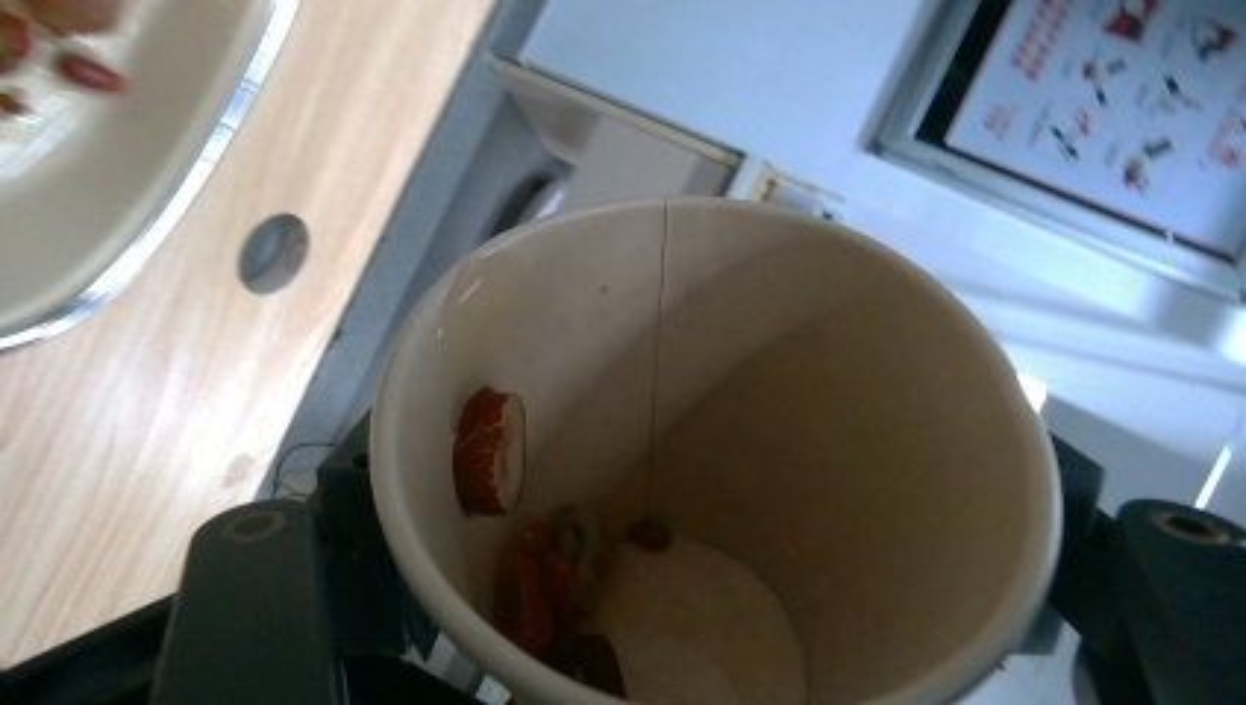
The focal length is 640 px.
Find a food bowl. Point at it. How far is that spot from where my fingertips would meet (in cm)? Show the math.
Where the fingertips would meet: at (672, 389), depth ~ 11.2 cm
Food bowl: at (768, 389), depth ~ 12.0 cm
Forward = object depth - fingertip depth = 12.0 - 11.2 = 0.8 cm
Right of the fingertips ~ 1.9 cm
Down from the fingertips ~ 0.0 cm
Straight-line distance = sqrt(forward**2 + right**2 + down**2) = sqrt(0.8**2 + 1.9**2 + 0.0**2) = 2.1 cm
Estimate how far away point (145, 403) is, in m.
0.327
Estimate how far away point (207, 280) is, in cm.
32.7
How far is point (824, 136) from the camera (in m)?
1.409
